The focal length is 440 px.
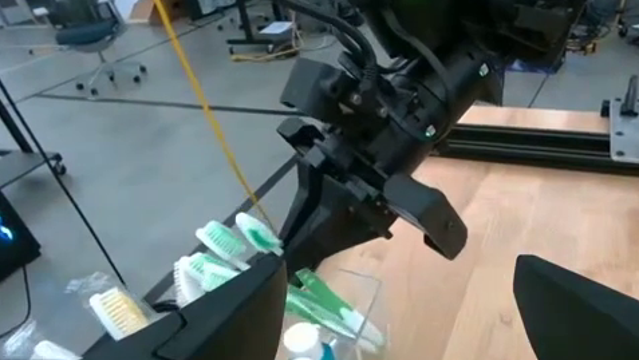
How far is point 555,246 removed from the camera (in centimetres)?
42.5

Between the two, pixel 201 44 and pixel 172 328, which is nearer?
pixel 172 328

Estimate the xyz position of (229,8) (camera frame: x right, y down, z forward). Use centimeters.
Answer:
(-110.6, -214.4, 560.2)

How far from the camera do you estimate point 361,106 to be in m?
0.257

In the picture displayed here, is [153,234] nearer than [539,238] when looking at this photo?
No

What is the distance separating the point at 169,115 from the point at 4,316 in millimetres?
1910

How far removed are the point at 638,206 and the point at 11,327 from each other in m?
2.075

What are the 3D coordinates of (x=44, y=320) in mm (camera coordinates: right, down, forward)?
(-1050, 542, 1732)

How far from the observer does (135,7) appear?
5857mm

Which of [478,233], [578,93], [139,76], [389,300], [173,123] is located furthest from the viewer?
[139,76]

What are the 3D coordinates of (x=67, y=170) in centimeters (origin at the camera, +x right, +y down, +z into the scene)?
(-160.0, -5.7, 290.7)

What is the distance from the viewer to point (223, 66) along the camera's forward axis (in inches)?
166.16

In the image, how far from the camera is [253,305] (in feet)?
0.272

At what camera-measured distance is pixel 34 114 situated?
3.940 m

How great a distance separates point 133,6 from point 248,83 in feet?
10.272

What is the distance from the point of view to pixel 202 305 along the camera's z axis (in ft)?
0.254

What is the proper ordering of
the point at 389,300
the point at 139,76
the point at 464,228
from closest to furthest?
the point at 464,228 → the point at 389,300 → the point at 139,76

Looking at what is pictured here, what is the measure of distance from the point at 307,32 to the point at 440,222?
15.290 feet

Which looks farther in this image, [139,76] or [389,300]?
[139,76]

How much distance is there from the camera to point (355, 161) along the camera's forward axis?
0.938 feet

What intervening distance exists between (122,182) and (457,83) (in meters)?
2.647

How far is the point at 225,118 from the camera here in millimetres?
3160

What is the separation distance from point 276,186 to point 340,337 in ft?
6.494
